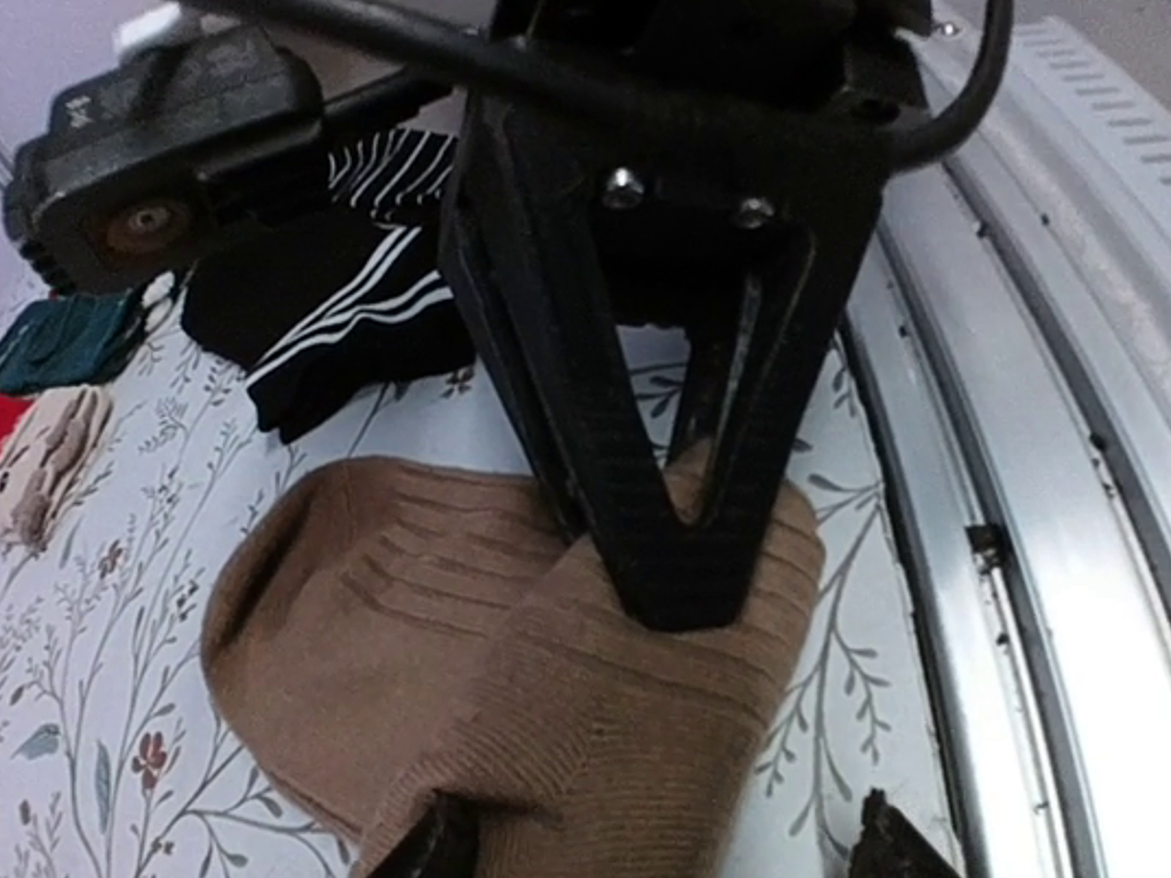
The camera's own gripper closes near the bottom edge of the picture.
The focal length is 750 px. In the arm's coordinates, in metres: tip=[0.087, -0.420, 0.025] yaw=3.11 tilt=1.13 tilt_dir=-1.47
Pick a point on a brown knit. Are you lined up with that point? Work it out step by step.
Brown knit: at (597, 737)
Going straight down, the gripper lands at: (667, 844)
Gap right in the image ≈ -0.007 m
Gap up in the image ≈ 0.014 m
Image right, in the arm's axes = (cos(yaw), sin(yaw)) = (cos(3.11), sin(3.11)) = (-1.000, 0.032)
Image up, in the arm's axes = (-sin(yaw), cos(yaw)) = (-0.032, -1.000)
Move = gap right · image right + gap up · image up = -0.007 · (-1.000, 0.032) + 0.014 · (-0.032, -1.000) = (0.007, -0.014) m
New position = tip + move = (0.087, -0.420) + (0.007, -0.014) = (0.094, -0.434) m
Length of the move = √(0.007² + (-0.014)²) = 0.016 m
Lined up (within 0.02 m)? 0.016 < 0.02, so yes
